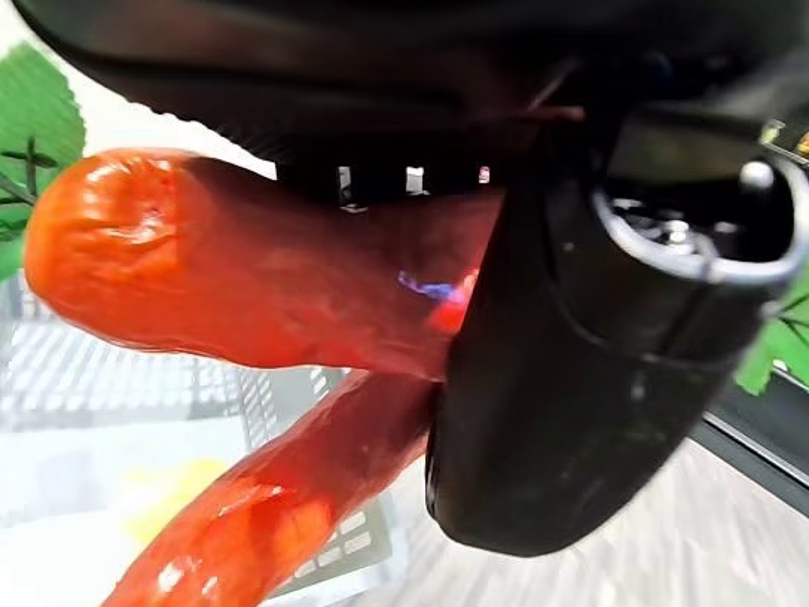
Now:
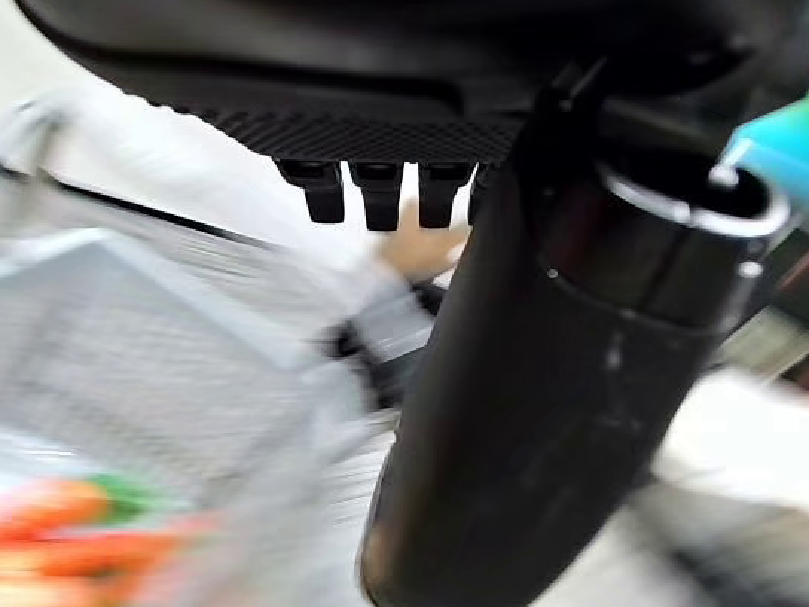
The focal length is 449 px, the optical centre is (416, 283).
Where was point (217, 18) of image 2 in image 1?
on the gripper
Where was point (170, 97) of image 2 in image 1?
on the gripper
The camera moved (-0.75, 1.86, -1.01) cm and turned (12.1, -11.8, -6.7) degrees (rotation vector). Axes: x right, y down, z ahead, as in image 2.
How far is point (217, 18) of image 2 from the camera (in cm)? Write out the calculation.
Same point in image 1: it moves with the camera, so can't triangulate
Estimated depth: about 4.8 cm
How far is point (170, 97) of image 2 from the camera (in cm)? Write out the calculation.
Same point in image 1: it moves with the camera, so can't triangulate
Estimated depth: about 6.2 cm
